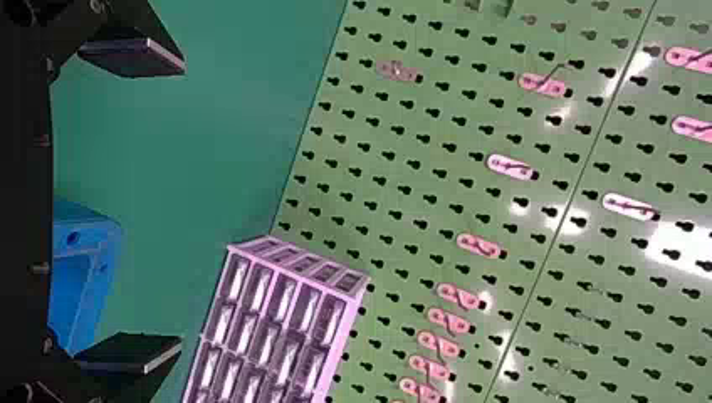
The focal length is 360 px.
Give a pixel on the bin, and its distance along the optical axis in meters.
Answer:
(96, 232), 0.194 meters

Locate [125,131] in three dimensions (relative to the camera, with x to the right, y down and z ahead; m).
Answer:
(-0.207, -0.065, 0.323)

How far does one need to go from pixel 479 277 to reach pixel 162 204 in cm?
49.1

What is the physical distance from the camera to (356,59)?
64.2 cm

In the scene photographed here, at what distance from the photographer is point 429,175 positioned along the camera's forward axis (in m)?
0.624

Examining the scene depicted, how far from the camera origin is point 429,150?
0.622 metres

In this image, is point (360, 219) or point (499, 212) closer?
point (499, 212)

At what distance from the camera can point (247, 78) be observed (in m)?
0.459

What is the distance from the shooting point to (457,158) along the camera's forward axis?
0.613 meters

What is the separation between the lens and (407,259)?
63.8 cm

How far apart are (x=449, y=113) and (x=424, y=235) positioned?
0.213m

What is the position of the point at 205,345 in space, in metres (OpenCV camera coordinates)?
(-0.251, 0.237, 0.605)

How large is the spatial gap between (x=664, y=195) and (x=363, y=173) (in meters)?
0.471

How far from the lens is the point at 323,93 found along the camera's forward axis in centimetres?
65.5

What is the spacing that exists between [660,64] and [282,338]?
2.350 feet

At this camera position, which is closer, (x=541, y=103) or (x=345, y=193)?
(x=541, y=103)

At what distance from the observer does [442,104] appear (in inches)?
24.20
